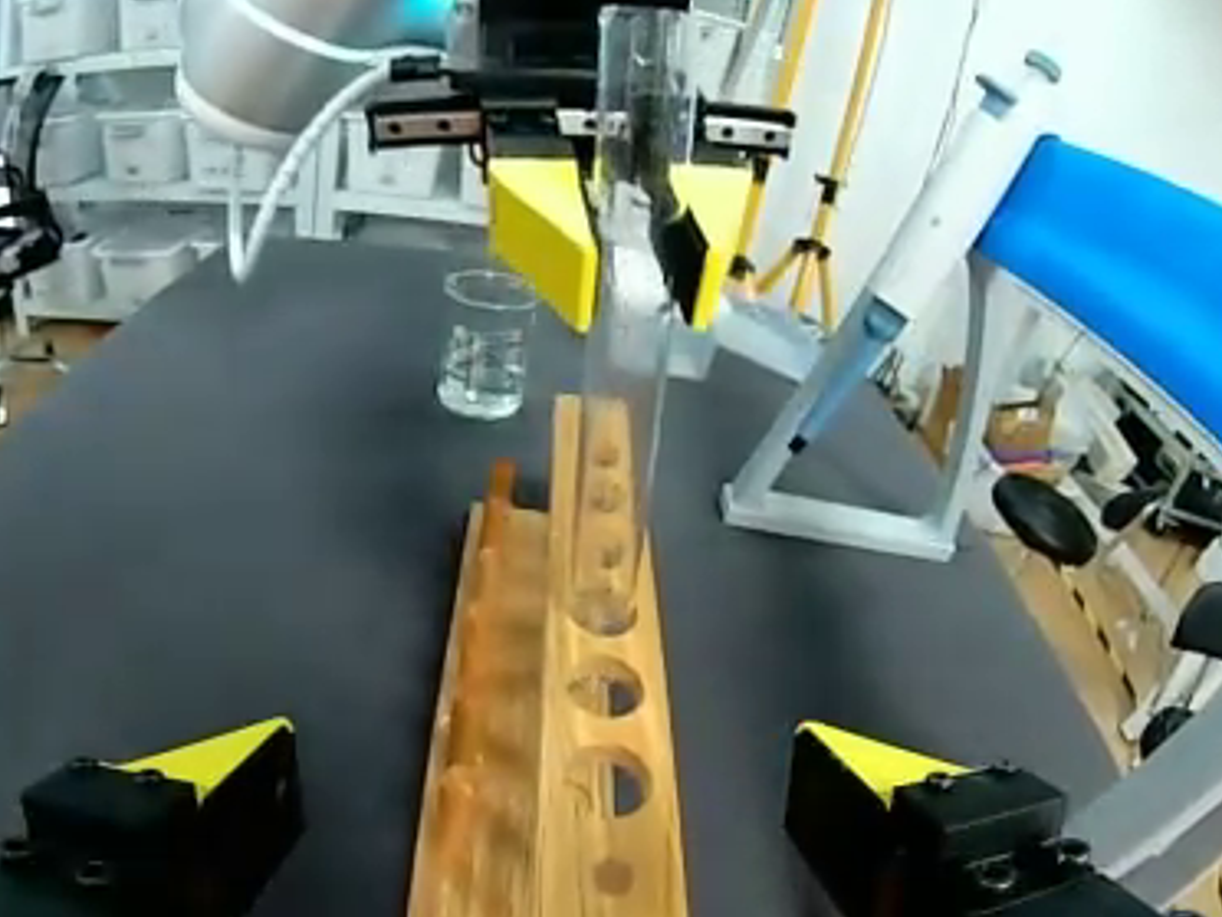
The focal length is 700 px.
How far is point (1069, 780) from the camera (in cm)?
26.2
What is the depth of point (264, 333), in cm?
51.5
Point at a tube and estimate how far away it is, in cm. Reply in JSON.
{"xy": [648, 106], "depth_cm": 11.8}
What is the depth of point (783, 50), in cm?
141.5
